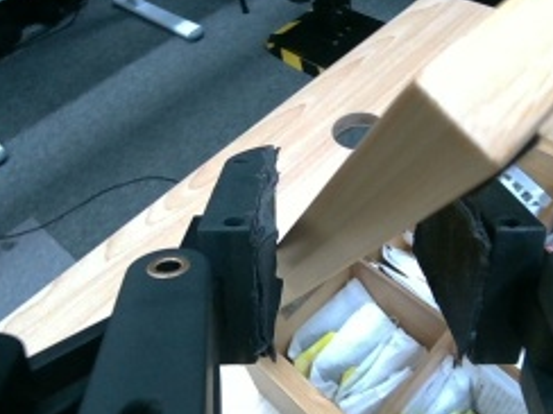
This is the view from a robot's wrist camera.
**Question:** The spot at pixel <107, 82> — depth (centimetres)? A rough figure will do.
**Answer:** 171

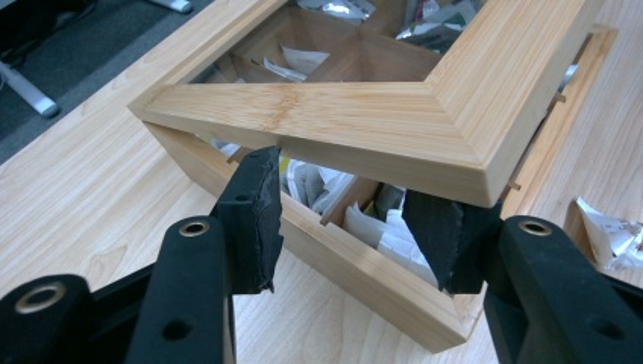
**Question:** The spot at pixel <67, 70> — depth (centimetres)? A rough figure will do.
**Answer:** 149

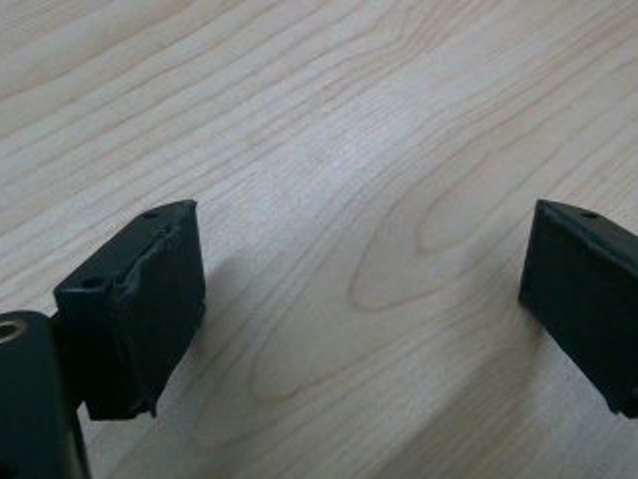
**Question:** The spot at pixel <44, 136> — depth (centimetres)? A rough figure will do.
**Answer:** 12

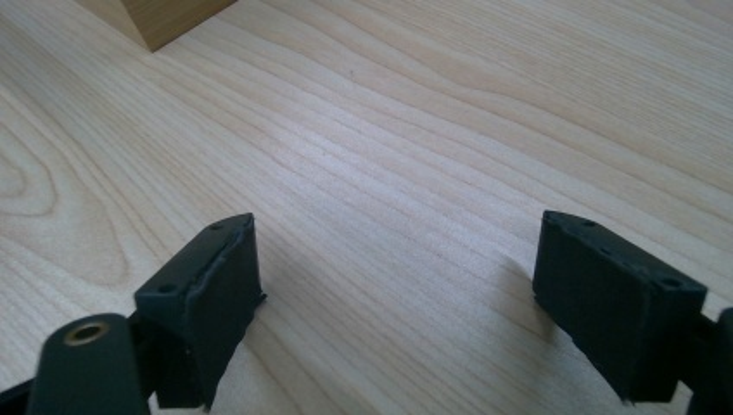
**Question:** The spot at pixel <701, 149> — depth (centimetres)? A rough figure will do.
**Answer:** 12

